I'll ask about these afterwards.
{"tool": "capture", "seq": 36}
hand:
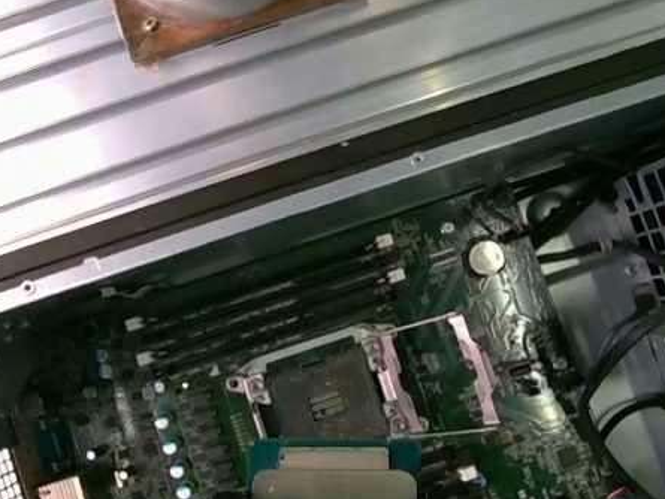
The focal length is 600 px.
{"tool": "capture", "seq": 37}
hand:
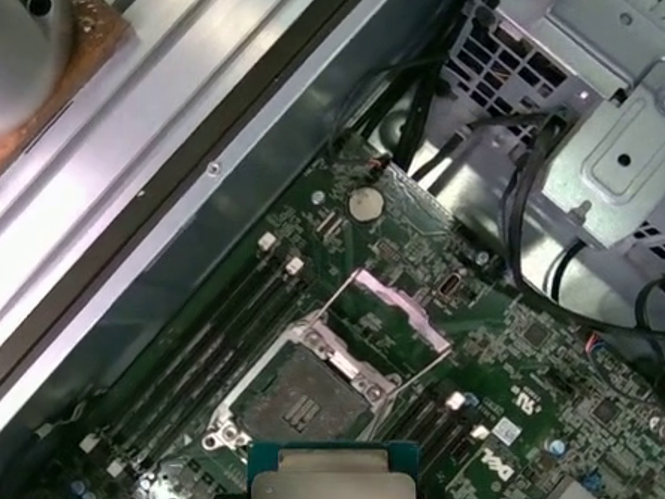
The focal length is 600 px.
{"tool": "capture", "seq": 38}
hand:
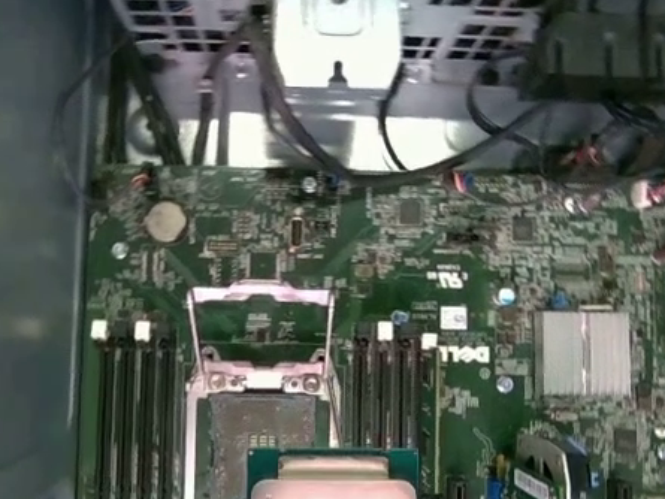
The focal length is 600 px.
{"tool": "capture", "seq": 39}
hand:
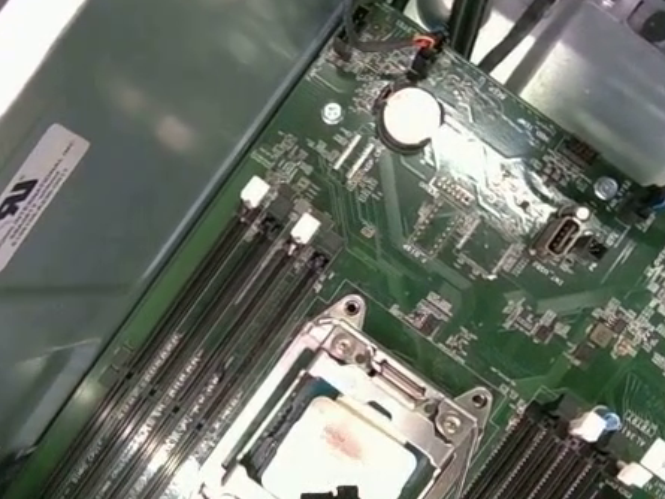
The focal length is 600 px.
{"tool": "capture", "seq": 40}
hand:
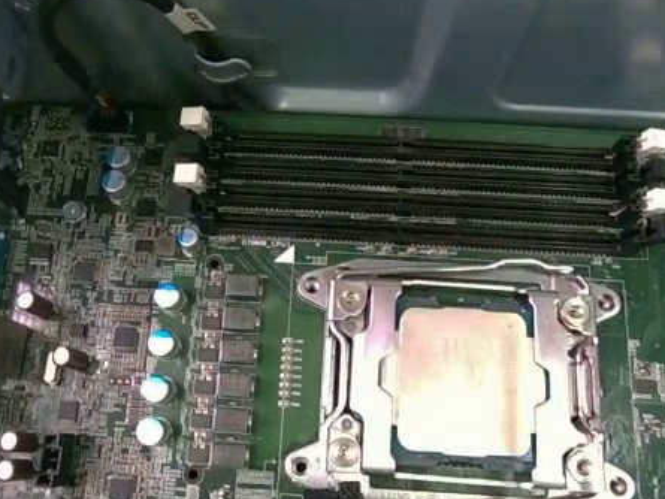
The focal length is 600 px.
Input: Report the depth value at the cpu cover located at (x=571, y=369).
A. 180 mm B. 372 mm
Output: A
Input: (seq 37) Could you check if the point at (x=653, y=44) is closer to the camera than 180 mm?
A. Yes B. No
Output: B
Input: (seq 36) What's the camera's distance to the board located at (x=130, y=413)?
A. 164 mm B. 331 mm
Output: B
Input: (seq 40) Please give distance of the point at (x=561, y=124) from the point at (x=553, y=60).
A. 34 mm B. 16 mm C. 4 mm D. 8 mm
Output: A
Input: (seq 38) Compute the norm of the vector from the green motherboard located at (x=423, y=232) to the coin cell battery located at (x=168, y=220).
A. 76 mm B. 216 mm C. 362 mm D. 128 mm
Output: D
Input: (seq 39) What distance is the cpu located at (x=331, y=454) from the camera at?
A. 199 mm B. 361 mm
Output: A
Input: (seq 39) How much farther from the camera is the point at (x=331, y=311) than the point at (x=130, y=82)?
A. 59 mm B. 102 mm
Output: B
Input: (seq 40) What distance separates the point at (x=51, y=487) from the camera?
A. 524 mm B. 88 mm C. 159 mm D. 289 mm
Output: C
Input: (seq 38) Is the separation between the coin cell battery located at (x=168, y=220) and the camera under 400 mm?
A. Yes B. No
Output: A
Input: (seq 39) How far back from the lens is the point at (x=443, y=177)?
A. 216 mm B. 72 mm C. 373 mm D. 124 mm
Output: A
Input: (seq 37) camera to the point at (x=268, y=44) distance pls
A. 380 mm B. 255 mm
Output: A
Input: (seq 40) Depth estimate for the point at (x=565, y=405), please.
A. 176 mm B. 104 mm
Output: A
